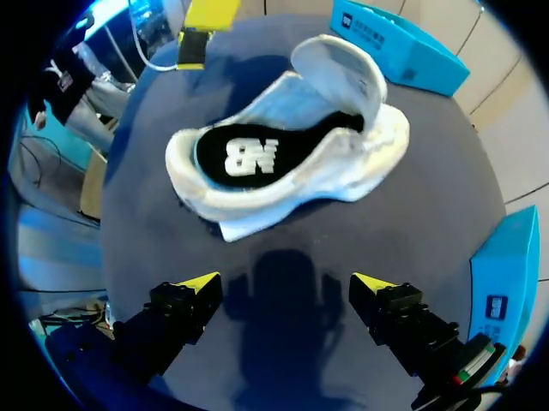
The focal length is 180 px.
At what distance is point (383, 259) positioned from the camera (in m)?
0.196

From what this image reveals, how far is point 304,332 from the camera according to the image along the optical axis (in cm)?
17.5

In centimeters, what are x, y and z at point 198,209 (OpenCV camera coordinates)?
(-6.7, -0.1, 12.5)

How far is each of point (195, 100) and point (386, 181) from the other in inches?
13.65

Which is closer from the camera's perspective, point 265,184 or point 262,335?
point 265,184

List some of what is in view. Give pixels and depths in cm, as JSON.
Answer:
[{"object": "insole", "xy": [248, 157], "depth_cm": 13.1}]

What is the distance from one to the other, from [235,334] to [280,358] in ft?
0.206

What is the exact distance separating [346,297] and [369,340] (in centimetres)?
7.8

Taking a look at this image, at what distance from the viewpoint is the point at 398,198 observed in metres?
0.215

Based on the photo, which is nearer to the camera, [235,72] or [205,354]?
[205,354]

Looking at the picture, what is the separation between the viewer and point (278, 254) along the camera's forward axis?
0.645 feet

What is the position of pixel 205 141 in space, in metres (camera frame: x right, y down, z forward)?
(-0.056, -0.048, 0.110)

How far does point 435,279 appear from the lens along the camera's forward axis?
7.39 inches

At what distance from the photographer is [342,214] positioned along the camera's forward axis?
0.683 feet

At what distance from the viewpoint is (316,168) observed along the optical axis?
12.2 centimetres

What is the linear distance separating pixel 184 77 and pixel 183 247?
0.376 m

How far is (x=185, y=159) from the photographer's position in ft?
0.321

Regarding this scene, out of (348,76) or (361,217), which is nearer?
(348,76)
